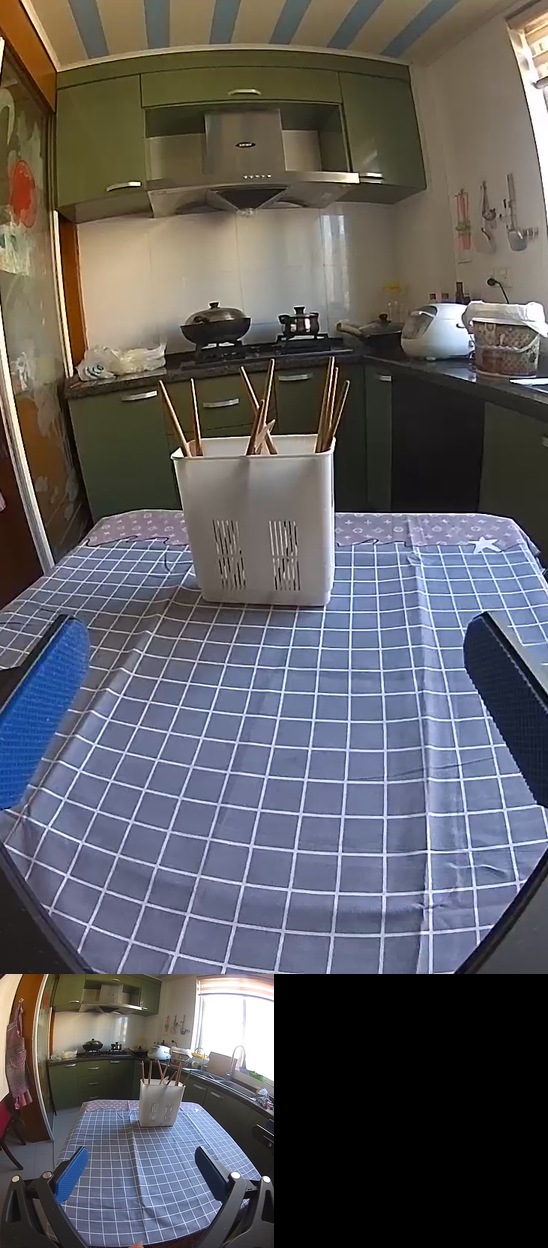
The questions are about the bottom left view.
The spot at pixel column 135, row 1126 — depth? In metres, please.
0.456 metres.
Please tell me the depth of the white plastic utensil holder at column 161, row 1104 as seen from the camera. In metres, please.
0.418 metres.
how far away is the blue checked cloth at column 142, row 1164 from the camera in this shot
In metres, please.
0.314 metres.
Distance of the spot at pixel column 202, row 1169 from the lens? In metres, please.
0.085 metres.
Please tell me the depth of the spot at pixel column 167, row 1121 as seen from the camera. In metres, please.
0.459 metres.
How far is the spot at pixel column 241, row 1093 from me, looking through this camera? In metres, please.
0.721 metres.
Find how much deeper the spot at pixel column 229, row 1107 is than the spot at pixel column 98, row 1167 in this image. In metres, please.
0.491 metres.
